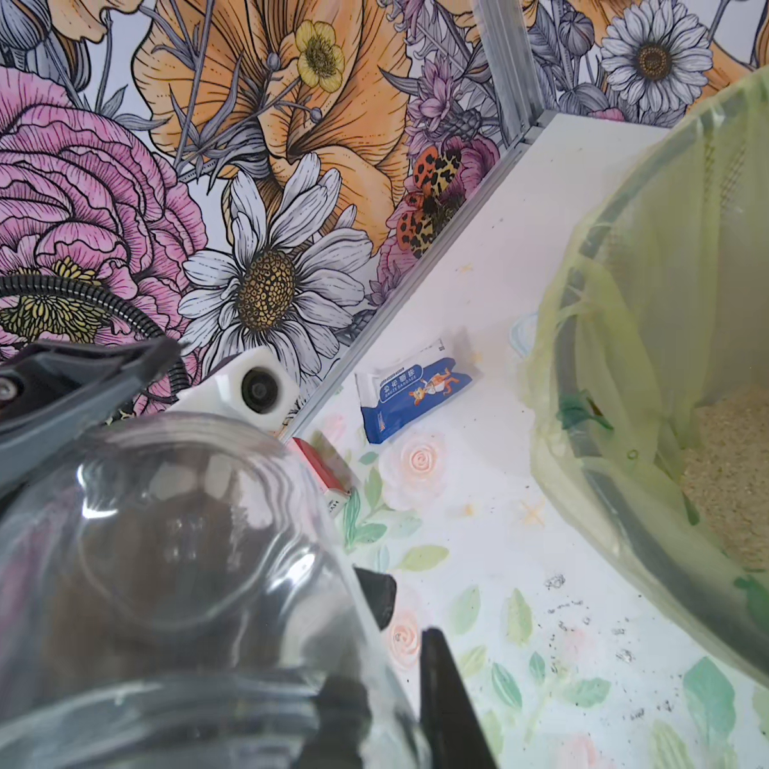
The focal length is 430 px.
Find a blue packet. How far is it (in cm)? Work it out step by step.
Pixel: (399, 393)
Opposite edges: (361, 413), (453, 353)
Apparent size = √((453 − 361)² + (413 − 353)²) = 110 px
Real size ≈ 12.9 cm
Distance = focal length × real size / apparent size = 430 × 12.9 / 110 = 50.4 cm
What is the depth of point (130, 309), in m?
0.46
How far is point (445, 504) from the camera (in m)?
0.46
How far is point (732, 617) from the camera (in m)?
0.11
